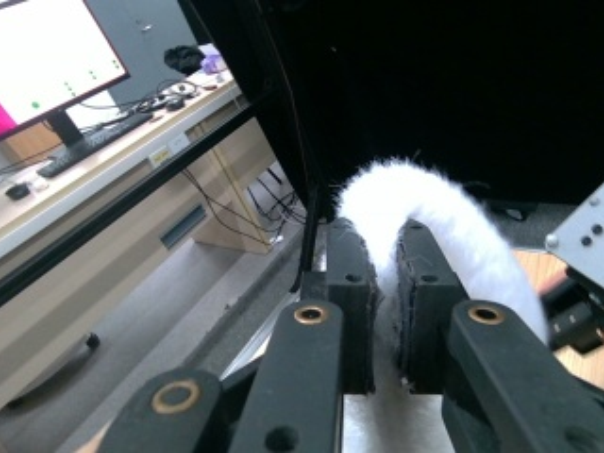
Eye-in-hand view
(1) Estimate the camera's range to the spot at pixel column 416, row 140. In centimeters, please.
Solution: ~152 centimetres.
(2) Compute the depth of the monitor seen at column 17, row 67 in camera coordinates. In centimeters, please.
Solution: ~143 centimetres.
(3) How far does the spot at pixel column 597, row 159 lie from the point of view of this shot in centimeters?
Solution: ~118 centimetres.
(4) The spot at pixel column 70, row 261 is how far from the camera in centimeters?
Solution: ~131 centimetres.
(5) Say which is nearer to the lens: the spot at pixel column 603, row 34 or the spot at pixel column 231, row 308.
Solution: The spot at pixel column 603, row 34.
